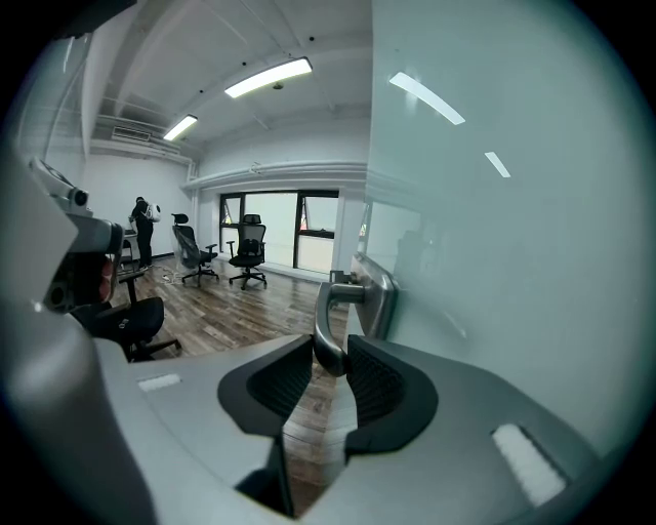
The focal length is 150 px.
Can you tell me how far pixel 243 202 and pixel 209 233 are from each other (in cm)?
128.4

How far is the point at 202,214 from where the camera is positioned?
3416mm

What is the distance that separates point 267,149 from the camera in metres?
2.543

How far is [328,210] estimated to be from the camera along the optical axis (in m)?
2.804

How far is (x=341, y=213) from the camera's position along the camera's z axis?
2.542 meters

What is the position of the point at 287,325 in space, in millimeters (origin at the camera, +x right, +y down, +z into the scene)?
(-451, 708, 1541)

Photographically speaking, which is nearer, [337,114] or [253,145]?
[337,114]

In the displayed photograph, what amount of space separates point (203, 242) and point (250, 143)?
2845 mm

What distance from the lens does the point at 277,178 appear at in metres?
2.699

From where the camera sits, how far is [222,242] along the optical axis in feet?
12.062

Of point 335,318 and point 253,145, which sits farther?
point 253,145

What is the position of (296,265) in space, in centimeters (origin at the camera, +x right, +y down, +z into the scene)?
(-69.5, 13.1, 319.3)

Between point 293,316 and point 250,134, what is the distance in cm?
364.0

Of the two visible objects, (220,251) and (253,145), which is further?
(220,251)

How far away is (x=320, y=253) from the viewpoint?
3.012 meters

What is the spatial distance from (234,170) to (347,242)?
251.1 centimetres

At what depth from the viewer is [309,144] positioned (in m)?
2.325

